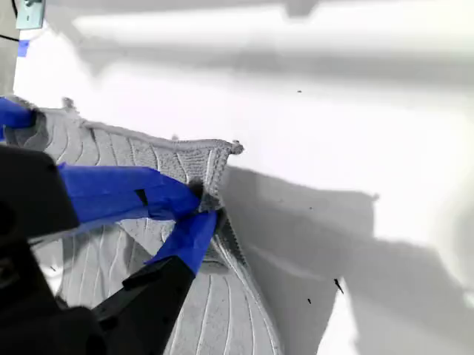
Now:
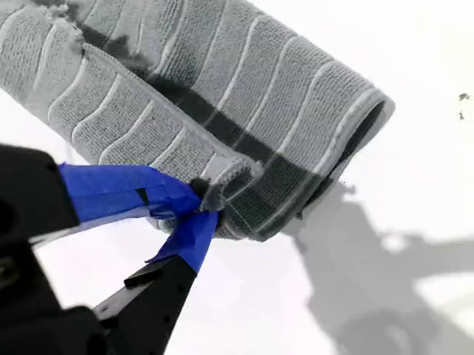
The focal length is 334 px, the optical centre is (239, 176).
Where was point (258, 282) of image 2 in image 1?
out of view
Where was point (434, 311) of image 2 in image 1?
out of view
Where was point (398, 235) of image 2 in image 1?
out of view
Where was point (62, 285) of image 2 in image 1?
out of view
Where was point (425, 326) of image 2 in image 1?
out of view
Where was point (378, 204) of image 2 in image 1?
out of view
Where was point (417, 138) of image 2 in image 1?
out of view
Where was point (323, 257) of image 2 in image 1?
out of view
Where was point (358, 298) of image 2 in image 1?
out of view
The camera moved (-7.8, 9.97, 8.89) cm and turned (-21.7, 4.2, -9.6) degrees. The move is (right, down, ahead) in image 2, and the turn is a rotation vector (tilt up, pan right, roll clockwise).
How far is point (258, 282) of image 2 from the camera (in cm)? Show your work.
In image 1: out of view, so can't triangulate
Depth by eye ~ 22.6 cm
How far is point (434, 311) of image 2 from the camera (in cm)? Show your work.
In image 1: out of view, so can't triangulate
Depth by eye ~ 17.1 cm
